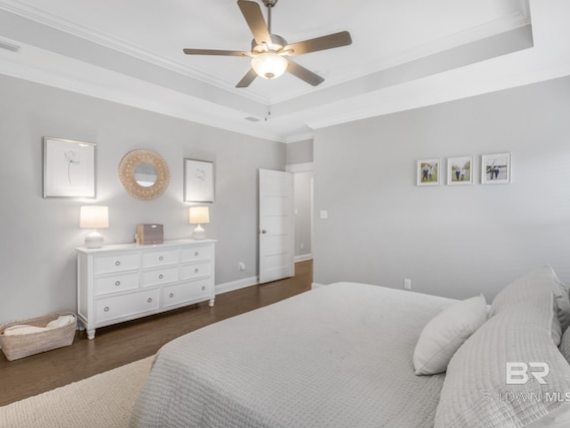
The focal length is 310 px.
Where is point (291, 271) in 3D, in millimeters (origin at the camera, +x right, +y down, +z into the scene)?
(111, 1050, 5680)

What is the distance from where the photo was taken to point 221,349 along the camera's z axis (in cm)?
143

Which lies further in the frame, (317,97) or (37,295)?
(317,97)

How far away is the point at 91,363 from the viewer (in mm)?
2559

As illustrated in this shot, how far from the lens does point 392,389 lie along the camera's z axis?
113 cm

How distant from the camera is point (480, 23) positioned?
103 inches

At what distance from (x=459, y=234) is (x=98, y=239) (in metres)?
3.84

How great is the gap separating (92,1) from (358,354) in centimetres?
303

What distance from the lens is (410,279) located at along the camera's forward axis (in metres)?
3.71

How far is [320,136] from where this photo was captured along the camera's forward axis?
458 cm

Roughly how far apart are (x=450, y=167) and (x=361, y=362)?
9.29 ft

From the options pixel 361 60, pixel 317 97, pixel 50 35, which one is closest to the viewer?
pixel 50 35

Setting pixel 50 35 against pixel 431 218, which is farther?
pixel 431 218

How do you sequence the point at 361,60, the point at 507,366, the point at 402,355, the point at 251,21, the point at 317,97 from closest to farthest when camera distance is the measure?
1. the point at 507,366
2. the point at 402,355
3. the point at 251,21
4. the point at 361,60
5. the point at 317,97

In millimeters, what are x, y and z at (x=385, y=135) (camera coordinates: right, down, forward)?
(1277, -996, 3929)

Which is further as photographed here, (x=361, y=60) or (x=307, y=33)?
(x=361, y=60)

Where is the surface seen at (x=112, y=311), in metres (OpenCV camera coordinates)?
(-1.77, 1.00, 3.17)

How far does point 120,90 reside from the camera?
3.43 metres

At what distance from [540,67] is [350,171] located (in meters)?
2.17

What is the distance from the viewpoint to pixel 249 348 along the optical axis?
143 centimetres

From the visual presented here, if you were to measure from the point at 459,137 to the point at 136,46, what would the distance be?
346 centimetres

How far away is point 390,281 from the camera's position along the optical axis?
386 cm

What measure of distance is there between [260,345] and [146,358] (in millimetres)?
1708
